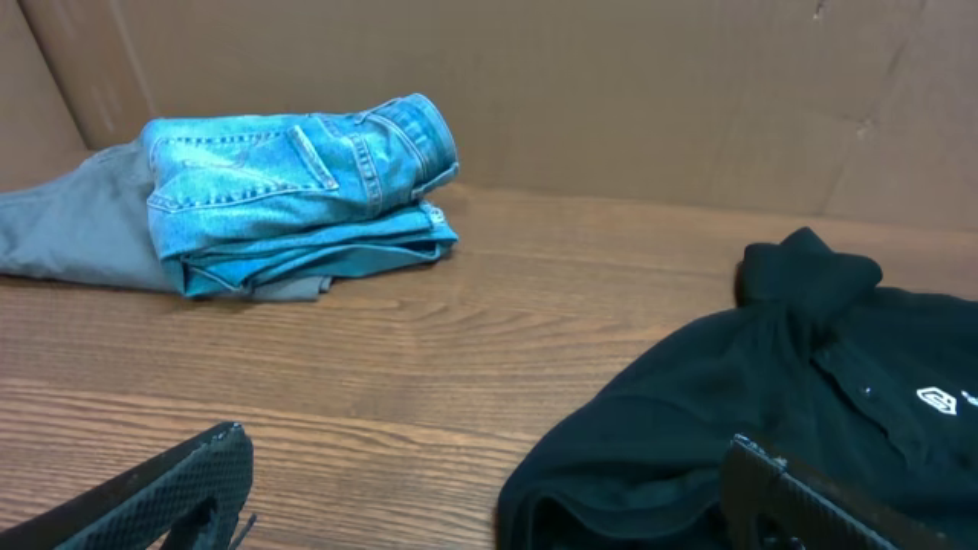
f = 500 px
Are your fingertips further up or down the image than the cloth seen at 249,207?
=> down
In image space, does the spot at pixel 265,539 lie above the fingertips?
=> nope
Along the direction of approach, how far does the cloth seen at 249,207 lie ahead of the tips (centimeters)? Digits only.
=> 27.7
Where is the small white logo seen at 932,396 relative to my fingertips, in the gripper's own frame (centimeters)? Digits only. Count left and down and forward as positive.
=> [-30.3, +15.0, +19.7]
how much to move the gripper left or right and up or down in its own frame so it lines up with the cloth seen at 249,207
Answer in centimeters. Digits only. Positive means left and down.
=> [+17.7, +4.2]
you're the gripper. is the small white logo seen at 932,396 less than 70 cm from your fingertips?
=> yep
